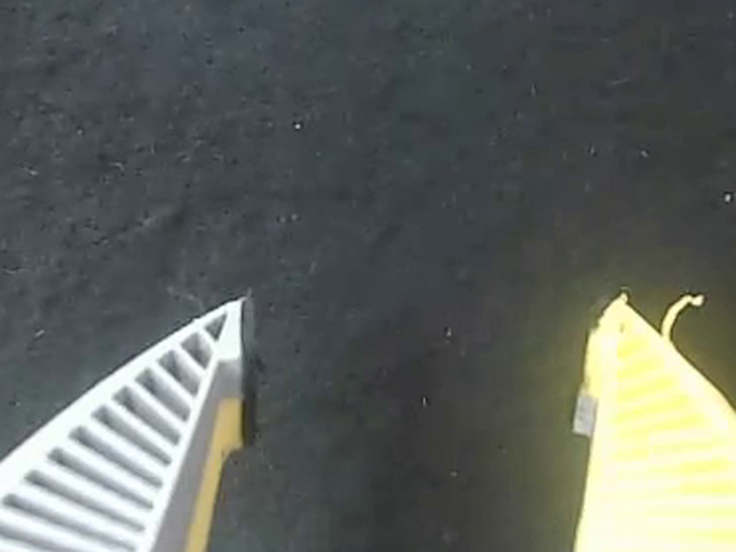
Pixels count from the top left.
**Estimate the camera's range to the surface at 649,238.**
It's roughly 0.19 meters from the lens.

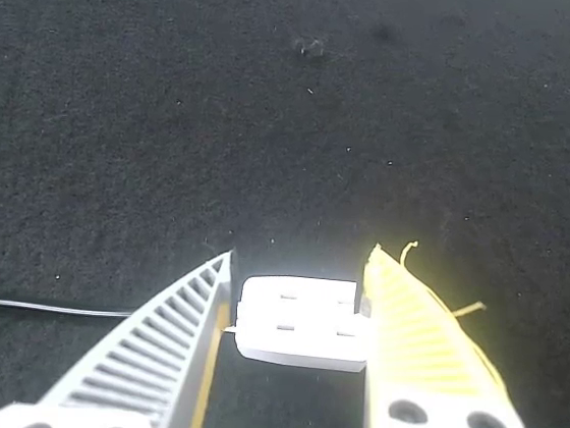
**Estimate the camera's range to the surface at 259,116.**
It's roughly 0.25 meters from the lens.

